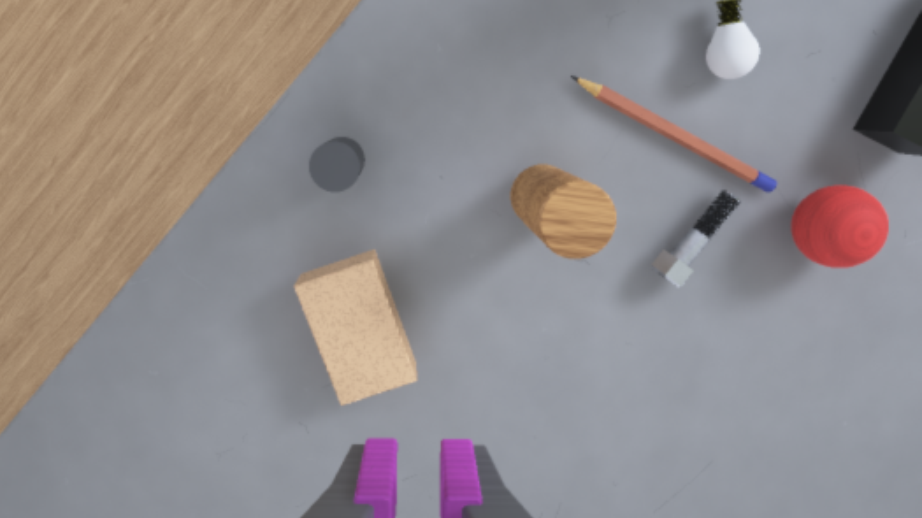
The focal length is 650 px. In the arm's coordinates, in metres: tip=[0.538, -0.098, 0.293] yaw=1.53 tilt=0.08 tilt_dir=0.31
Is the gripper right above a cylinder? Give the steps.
Cylinder: pixel (336, 164)
Spot straight below the gripper: (409, 237)
Error right in the picture ≈ -0.035 m
Error up in the picture ≈ 0.044 m
Picture right, in the arm's axes = (cos(yaw), sin(yaw)) = (cos(1.53), sin(1.53)) = (0.041, 0.999)
Picture up, in the arm's axes = (-sin(yaw), cos(yaw)) = (-0.999, 0.041)
Move = error right × picture right + error up × picture up = -0.035 × (0.041, 0.999) + 0.044 × (-0.999, 0.041) = (-0.045, -0.033) m
Goal = tip + move = (0.538, -0.098) + (-0.045, -0.033) = (0.493, -0.131) m
Distance to move = √((-0.045)² + (-0.033)²) = 0.056 m
Lined up (within 0.02 m)? 0.056 ≥ 0.02, so no
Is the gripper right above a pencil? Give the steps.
Pencil: pixel (678, 136)
Spot straight below the gripper: (409, 237)
Error right in the picture ≈ 0.139 m
Error up in the picture ≈ 0.057 m
Picture right, in the arm's axes = (cos(yaw), sin(yaw)) = (cos(1.53), sin(1.53)) = (0.041, 0.999)
Picture up, in the arm's axes = (-sin(yaw), cos(yaw)) = (-0.999, 0.041)
Move = error right × picture right + error up × picture up = 0.139 × (0.041, 0.999) + 0.057 × (-0.999, 0.041) = (-0.051, 0.141) m
Goal = tip + move = (0.538, -0.098) + (-0.051, 0.141) = (0.487, 0.043) m
Distance to move = √((-0.051)² + 0.141²) = 0.150 m
Lined up (within 0.02 m)? 0.150 ≥ 0.02, so no
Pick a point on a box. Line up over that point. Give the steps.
Box: pixel (357, 327)
Spot straight below the gripper: (409, 237)
Error right in the picture ≈ -0.026 m
Error up in the picture ≈ -0.041 m
Picture right, in the arm's axes = (cos(yaw), sin(yaw)) = (cos(1.53), sin(1.53)) = (0.041, 0.999)
Picture up, in the arm's axes = (-sin(yaw), cos(yaw)) = (-0.999, 0.041)
Move = error right × picture right + error up × picture up = -0.026 × (0.041, 0.999) + (-0.041) × (-0.999, 0.041) = (0.040, -0.028) m
Goal = tip + move = (0.538, -0.098) + (0.040, -0.028) = (0.578, -0.126) m
Distance to move = √(0.040² + (-0.028)²) = 0.049 m
Already lined up (within 0.02 m)? 0.049 ≥ 0.02, so no
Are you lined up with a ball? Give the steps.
Ball: pixel (840, 227)
Spot straight below the gripper: (409, 237)
Error right in the picture ≈ 0.210 m
Error up in the picture ≈ 0.016 m
Picture right, in the arm's axes = (cos(yaw), sin(yaw)) = (cos(1.53), sin(1.53)) = (0.041, 0.999)
Picture up, in the arm's axes = (-sin(yaw), cos(yaw)) = (-0.999, 0.041)
Move = error right × picture right + error up × picture up = 0.210 × (0.041, 0.999) + 0.016 × (-0.999, 0.041) = (-0.007, 0.210) m
Goal = tip + move = (0.538, -0.098) + (-0.007, 0.210) = (0.531, 0.112) m
Distance to move = √((-0.007)² + 0.210²) = 0.210 m
Lined up (within 0.02 m)? 0.210 ≥ 0.02, so no
